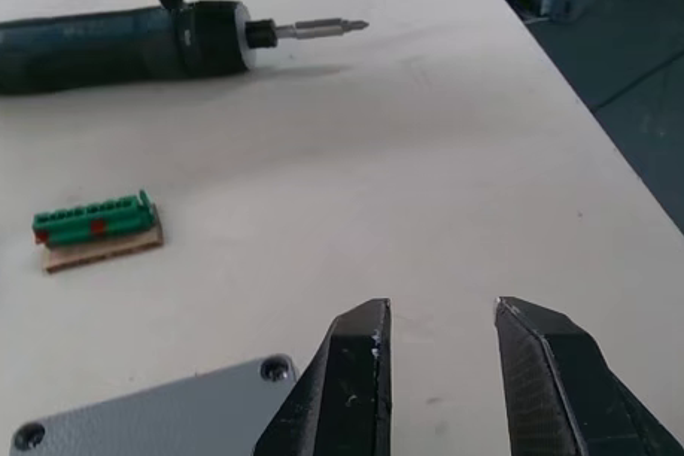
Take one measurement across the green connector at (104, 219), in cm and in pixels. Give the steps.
Real span ≈ 4.9 cm
Edge pixels: (34, 235), (152, 209)
Span in pixels = √((152 − 34)² + (235 − 209)²) = 121 px
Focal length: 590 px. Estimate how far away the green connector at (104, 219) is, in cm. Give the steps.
Distance = focal length × real span / span in pixels = 590 × 4.9 / 121 = 23.9 cm
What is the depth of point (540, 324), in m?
0.080
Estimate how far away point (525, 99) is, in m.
0.313
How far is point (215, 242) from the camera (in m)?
0.257
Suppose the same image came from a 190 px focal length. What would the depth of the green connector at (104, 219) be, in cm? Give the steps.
Distance = focal length × real span / span in pixels = 190 × 4.9 / 121 = 7.7 cm
